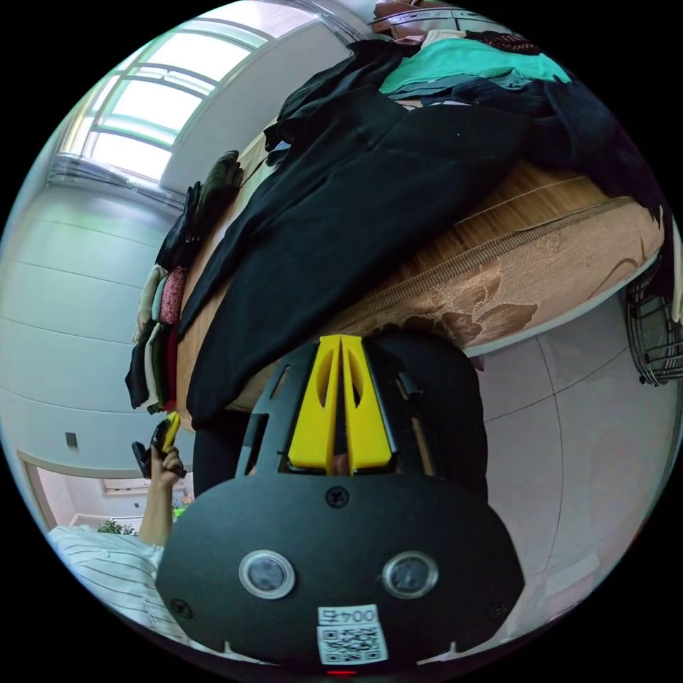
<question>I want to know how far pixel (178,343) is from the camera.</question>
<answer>780mm</answer>
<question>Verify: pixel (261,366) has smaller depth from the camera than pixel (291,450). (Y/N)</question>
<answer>N</answer>
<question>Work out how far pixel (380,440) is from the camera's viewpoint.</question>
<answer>65mm</answer>
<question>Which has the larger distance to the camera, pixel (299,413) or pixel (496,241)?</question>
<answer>pixel (496,241)</answer>
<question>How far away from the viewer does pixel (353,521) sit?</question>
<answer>39mm</answer>
